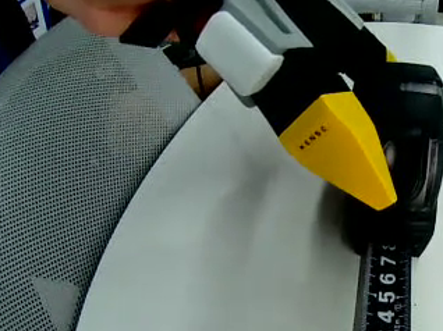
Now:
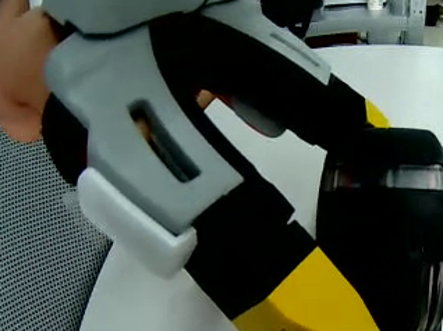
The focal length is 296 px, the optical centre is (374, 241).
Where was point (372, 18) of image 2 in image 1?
[387, 1]
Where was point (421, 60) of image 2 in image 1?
[434, 37]
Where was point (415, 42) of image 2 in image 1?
[429, 23]
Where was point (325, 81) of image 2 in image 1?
[359, 27]
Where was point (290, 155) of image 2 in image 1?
hidden
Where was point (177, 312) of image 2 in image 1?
[214, 217]
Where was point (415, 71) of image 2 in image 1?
[428, 45]
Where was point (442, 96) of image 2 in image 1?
out of view
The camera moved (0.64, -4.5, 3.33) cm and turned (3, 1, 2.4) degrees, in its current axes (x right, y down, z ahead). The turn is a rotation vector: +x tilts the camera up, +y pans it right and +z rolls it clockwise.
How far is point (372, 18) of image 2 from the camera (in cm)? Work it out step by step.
Match in image 1: (387, 1)
Lens distortion: too large to triangulate
Estimated depth ≈ 71.9 cm
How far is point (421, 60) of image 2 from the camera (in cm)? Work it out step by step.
Match in image 1: (434, 37)
Lens distortion: too large to triangulate
Estimated depth ≈ 35.6 cm
